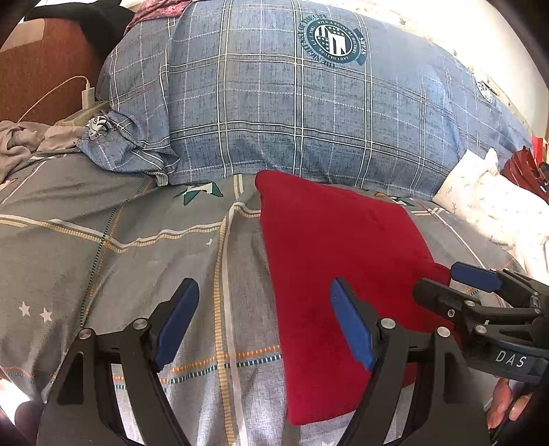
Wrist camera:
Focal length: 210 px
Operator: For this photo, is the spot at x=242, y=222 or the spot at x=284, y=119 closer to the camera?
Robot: The spot at x=242, y=222 is nearer.
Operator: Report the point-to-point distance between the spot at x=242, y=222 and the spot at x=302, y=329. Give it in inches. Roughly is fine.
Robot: My estimate is 7 inches.
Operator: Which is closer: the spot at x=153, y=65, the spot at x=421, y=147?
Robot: The spot at x=153, y=65 is closer.
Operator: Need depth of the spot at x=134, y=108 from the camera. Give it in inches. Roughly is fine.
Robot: 13 inches, roughly.
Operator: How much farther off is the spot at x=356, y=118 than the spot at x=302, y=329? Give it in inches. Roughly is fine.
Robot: Just about 9 inches.
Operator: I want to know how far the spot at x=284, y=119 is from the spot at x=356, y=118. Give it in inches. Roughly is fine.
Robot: Somewhere around 6 inches.
